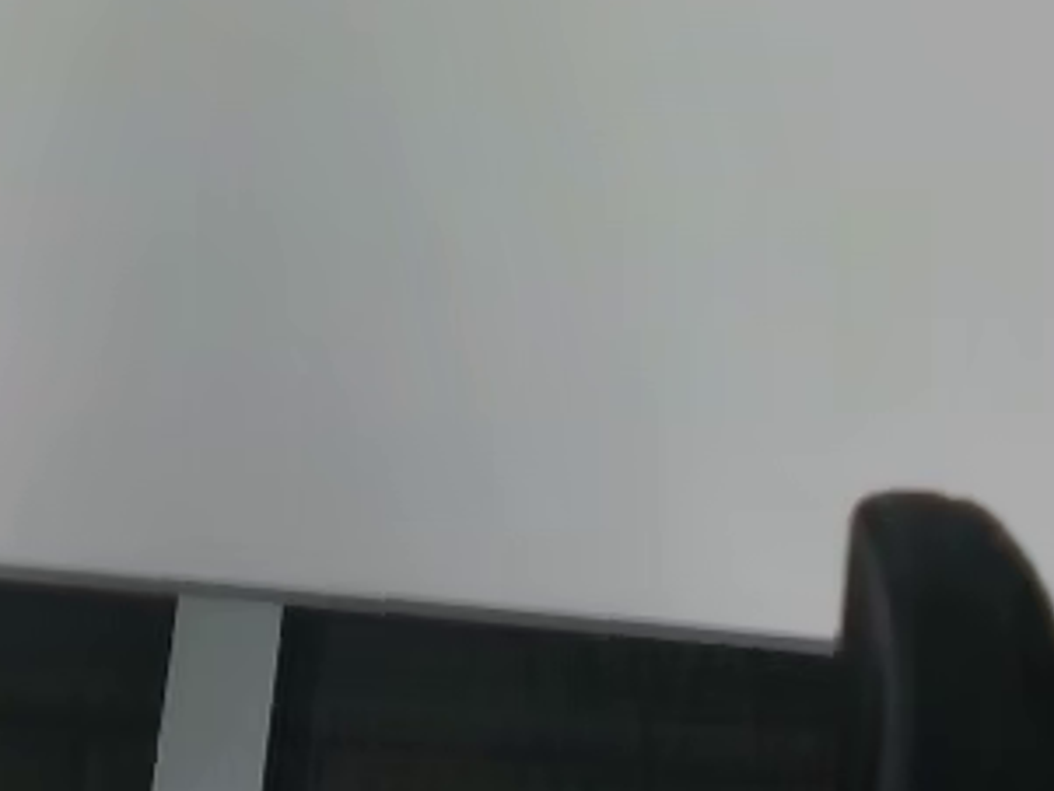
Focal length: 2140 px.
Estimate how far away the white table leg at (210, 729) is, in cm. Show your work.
True size: about 5.7 cm
Edges: (163, 724), (267, 735)
Size in pixels = sqrt((267 - 163)^2 + (735 - 724)^2) = 105 px
Depth = focal length * true size / size in pixels = 2140 * 5.7 / 105 = 116.2 cm
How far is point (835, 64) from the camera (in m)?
0.504
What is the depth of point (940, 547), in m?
0.121
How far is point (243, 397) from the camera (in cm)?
47.6
